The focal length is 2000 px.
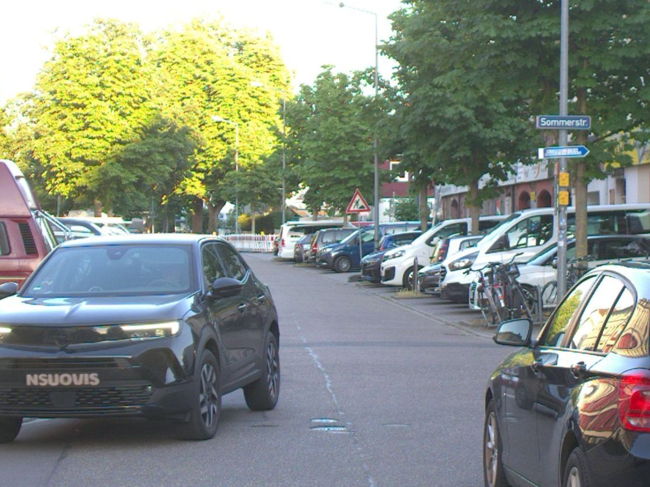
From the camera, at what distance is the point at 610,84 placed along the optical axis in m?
32.8

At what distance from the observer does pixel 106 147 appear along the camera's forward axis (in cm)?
7912

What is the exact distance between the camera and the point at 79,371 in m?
14.1

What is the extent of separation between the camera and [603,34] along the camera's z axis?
3260cm

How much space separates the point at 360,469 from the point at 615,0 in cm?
2036

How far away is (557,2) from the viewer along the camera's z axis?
108ft

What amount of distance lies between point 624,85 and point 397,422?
1859cm

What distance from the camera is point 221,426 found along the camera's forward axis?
1464cm

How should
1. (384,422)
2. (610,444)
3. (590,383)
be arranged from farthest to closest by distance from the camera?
(384,422), (590,383), (610,444)

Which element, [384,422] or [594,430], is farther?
[384,422]

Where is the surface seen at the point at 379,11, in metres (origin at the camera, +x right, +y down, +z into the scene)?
(1.67, -7.10, 61.57)

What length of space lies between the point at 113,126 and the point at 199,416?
65766 millimetres

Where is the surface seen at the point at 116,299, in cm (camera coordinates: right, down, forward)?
(-157, 42, 1503)

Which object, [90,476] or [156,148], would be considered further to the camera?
[156,148]

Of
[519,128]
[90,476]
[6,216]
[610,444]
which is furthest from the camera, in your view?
[519,128]

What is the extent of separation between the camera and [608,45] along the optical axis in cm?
3289

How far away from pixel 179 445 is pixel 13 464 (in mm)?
1419

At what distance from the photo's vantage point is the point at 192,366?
14280 mm

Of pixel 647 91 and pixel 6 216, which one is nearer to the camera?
pixel 6 216

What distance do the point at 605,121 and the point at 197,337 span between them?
54.6 ft

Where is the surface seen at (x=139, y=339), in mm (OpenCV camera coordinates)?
(-1323, 681, 14229)

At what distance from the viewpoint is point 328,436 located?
590 inches

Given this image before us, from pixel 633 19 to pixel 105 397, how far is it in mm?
19708
